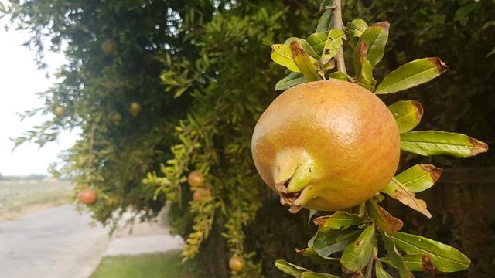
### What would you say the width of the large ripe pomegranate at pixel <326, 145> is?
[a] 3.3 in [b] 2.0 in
[a]

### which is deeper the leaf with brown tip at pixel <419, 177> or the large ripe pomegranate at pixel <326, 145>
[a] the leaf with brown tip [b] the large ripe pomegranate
[a]

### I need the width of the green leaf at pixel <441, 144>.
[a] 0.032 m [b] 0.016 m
[b]

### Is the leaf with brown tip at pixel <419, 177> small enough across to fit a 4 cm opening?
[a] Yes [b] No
[a]

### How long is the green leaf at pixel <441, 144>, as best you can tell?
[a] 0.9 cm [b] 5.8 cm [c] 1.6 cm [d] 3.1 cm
[b]

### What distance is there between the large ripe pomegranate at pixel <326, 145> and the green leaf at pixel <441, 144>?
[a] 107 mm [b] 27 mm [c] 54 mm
[a]

